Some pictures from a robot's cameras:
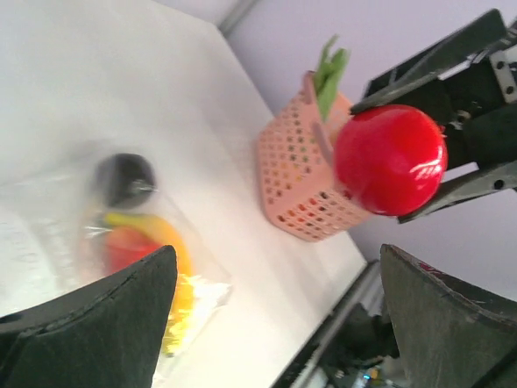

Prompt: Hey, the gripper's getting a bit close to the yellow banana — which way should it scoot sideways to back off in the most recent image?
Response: Right.

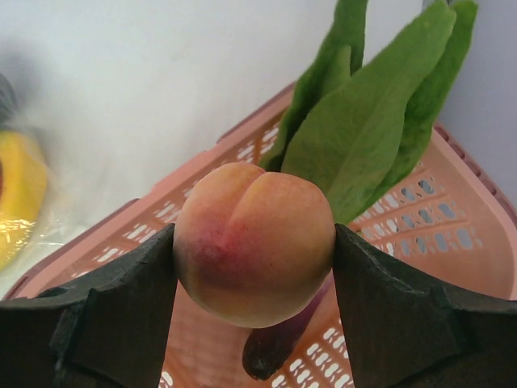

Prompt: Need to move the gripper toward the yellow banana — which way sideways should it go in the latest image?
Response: Left.

